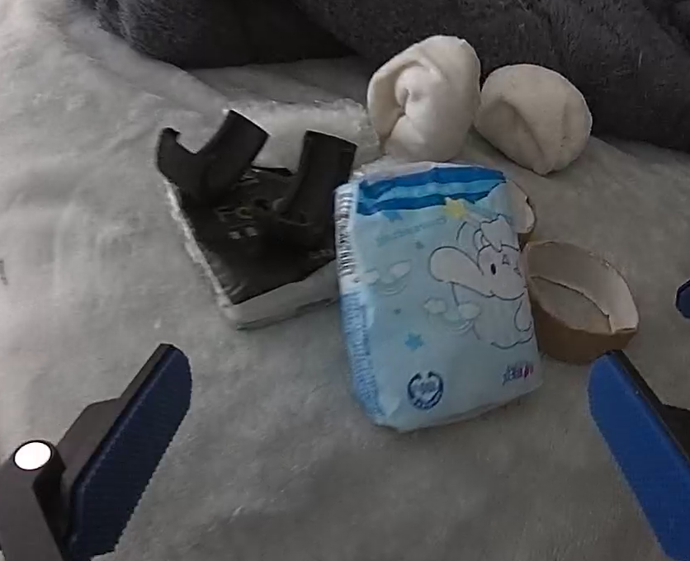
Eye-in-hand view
Checking: how far is pixel (587, 436) from my camera right now? Answer: Around 148 mm.
How far is the blue tissue pack from where the picture was taken? Answer: Around 137 mm.
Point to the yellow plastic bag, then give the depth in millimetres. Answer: I can't spot any yellow plastic bag.
Distance of pixel (548, 420) from the lens? Answer: Around 152 mm.
